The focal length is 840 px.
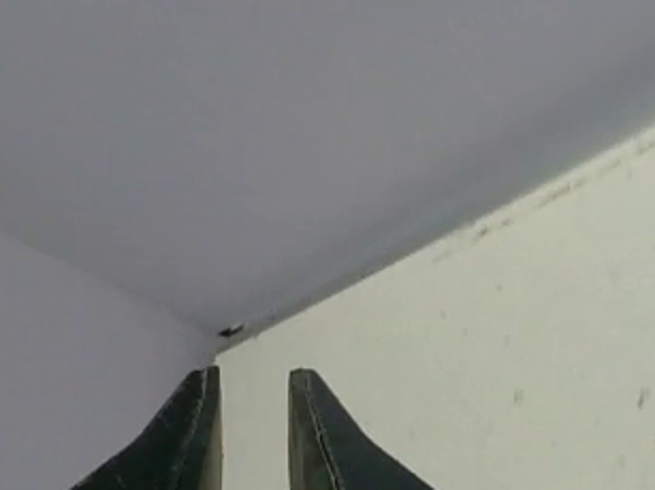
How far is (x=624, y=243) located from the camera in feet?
1.743

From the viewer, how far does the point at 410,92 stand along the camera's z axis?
1.878 ft

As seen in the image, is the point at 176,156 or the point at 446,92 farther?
the point at 176,156

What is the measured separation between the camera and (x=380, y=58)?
553mm

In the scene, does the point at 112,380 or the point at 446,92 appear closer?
the point at 446,92

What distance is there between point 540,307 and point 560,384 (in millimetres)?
65

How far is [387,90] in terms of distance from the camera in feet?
1.890

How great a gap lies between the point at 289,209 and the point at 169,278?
199 mm

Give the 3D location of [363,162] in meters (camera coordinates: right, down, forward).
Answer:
(0.026, -0.062, 0.640)

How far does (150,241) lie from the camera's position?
796mm

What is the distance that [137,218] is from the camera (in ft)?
2.503

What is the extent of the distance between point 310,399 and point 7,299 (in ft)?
2.395

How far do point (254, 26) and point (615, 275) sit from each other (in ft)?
0.903

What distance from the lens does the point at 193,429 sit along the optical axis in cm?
11.6

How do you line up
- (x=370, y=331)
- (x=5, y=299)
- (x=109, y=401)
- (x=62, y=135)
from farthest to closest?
1. (x=109, y=401)
2. (x=5, y=299)
3. (x=370, y=331)
4. (x=62, y=135)

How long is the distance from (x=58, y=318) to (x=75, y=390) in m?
0.075

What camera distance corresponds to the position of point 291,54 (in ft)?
1.847

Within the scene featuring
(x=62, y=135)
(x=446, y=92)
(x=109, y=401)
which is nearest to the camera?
(x=446, y=92)

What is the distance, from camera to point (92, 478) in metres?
0.097

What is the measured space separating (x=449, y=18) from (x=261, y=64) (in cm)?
13.4

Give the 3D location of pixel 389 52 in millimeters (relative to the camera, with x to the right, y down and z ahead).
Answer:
(39, -124, 547)

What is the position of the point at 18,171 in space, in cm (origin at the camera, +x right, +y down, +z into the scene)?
(-27.7, -6.6, 73.4)
